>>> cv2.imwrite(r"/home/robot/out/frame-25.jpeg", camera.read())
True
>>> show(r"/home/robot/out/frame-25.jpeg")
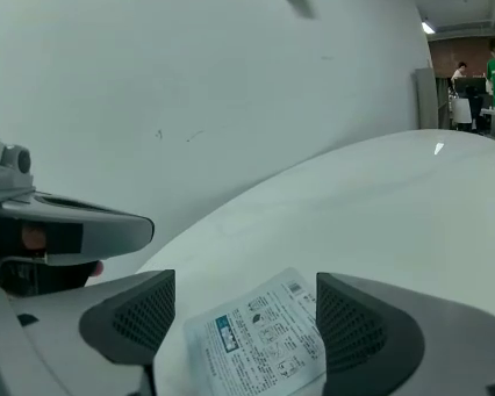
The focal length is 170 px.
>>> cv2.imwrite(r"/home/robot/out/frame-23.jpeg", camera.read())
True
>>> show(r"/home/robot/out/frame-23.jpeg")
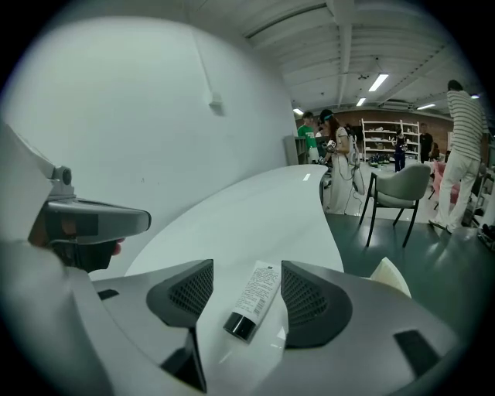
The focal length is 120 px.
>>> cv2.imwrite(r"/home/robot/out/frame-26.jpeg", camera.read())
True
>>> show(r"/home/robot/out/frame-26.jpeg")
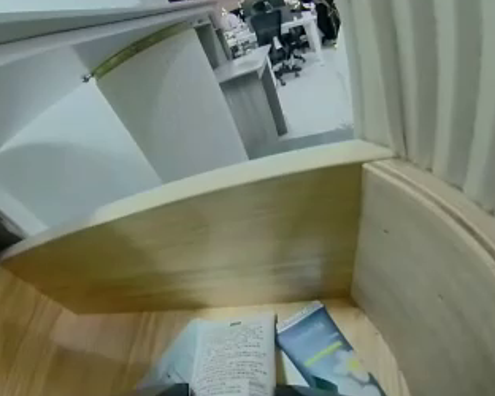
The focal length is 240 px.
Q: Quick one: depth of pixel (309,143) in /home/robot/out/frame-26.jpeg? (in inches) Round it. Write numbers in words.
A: fifty-six inches
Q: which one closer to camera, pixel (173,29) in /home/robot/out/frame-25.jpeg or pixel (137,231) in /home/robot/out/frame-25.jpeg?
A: pixel (137,231) in /home/robot/out/frame-25.jpeg
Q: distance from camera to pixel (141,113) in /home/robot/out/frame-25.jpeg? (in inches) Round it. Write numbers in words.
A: thirteen inches
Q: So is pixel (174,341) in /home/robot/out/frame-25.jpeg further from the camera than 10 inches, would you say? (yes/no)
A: no
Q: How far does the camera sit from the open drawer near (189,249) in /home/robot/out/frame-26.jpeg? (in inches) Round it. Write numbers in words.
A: four inches
